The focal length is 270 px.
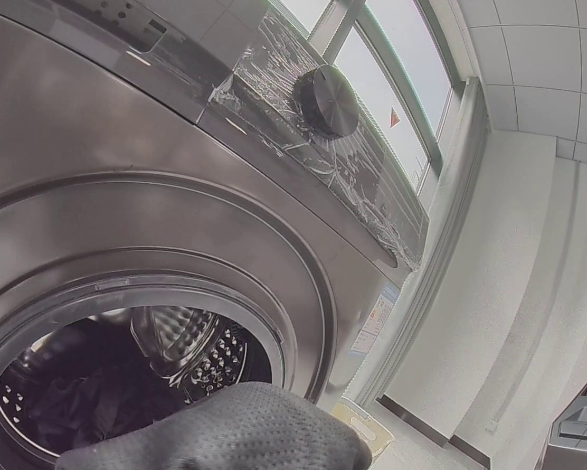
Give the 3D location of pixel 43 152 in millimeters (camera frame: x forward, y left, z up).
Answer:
(103, 127, 47)

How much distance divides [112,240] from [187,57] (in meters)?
0.120

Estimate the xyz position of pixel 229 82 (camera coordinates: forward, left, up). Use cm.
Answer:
(15.6, 3.6, 9.6)

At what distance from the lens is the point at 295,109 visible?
7.60 inches

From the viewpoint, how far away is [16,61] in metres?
0.081

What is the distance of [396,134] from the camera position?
173.6 cm

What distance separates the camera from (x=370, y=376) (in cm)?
187.4

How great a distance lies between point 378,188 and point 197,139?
19.7 centimetres

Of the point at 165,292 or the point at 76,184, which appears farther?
the point at 165,292

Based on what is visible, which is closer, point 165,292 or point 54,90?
point 54,90

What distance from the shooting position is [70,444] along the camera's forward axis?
22.1 cm

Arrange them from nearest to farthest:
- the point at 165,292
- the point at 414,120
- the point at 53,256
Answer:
1. the point at 53,256
2. the point at 165,292
3. the point at 414,120

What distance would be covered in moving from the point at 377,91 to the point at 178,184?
1650mm

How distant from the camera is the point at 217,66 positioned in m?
0.148

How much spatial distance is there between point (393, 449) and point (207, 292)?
1939 mm

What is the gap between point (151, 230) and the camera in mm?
158

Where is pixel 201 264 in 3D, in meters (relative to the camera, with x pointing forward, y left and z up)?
(0.189, 0.066, -0.021)

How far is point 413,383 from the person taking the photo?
2.124m

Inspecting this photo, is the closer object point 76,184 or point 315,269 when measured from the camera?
point 76,184

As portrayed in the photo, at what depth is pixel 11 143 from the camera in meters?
0.090

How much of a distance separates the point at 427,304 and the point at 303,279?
233.1 centimetres

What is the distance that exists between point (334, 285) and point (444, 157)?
2.245m

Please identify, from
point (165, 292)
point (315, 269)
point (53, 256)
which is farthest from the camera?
point (315, 269)
